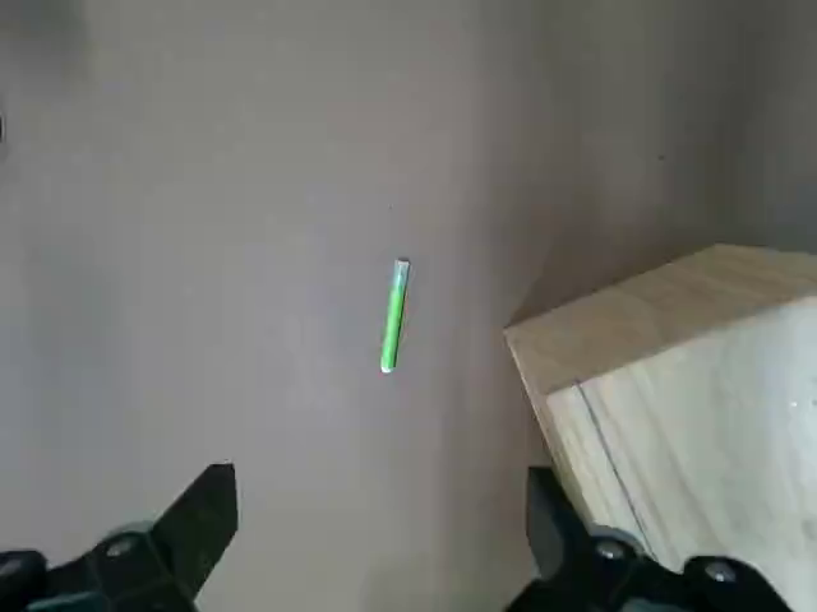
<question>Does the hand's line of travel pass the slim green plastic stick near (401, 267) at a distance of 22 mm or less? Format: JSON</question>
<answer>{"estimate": false}</answer>
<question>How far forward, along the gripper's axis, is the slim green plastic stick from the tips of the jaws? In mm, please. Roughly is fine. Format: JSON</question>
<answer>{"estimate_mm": 419}</answer>
